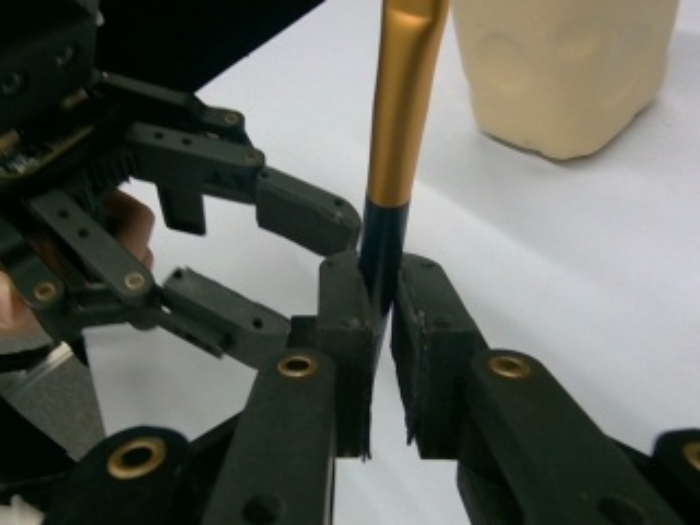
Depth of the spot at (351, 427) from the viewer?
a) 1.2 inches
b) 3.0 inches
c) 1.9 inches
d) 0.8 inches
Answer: b
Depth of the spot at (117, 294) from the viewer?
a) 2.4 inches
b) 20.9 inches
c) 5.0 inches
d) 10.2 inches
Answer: c
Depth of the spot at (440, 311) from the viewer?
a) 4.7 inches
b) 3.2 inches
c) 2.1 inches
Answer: b
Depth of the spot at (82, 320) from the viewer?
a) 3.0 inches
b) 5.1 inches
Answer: b
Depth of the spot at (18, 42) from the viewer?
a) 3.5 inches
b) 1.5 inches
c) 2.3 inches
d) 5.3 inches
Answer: d
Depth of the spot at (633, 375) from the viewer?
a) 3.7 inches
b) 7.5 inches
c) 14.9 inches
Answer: b
